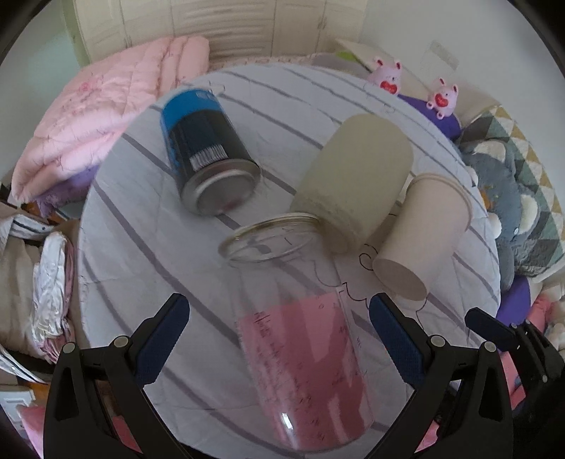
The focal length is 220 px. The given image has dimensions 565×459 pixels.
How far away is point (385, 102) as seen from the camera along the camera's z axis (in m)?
0.283

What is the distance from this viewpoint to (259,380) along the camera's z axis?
3.64 inches

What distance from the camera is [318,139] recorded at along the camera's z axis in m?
0.225

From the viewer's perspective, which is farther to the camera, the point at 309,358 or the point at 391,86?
the point at 391,86

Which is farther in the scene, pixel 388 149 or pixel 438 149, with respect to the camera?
pixel 438 149

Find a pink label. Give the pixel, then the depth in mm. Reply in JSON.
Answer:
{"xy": [300, 335], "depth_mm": 91}

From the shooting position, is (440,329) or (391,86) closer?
(440,329)

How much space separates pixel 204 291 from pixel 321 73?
37.5 centimetres

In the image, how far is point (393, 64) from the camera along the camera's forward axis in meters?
0.417

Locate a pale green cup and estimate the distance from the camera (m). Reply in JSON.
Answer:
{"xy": [356, 176], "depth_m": 0.134}

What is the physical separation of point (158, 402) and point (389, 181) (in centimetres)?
24.5

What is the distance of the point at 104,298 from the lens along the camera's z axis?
0.138 m

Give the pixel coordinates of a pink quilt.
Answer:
(98,116)

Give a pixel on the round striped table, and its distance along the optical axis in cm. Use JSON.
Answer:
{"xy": [141, 247], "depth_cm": 16.0}

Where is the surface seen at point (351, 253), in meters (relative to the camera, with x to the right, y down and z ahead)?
(0.062, 0.018, 0.175)

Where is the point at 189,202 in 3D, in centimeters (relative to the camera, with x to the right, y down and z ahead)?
(-6.3, -2.2, 14.5)

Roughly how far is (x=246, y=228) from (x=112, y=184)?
18.4 cm

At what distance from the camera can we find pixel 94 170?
1.911 feet

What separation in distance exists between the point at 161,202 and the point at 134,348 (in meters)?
0.149

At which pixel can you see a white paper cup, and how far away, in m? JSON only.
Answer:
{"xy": [424, 233], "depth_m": 0.131}

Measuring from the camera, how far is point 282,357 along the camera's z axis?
8.9 cm

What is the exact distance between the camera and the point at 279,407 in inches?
3.22
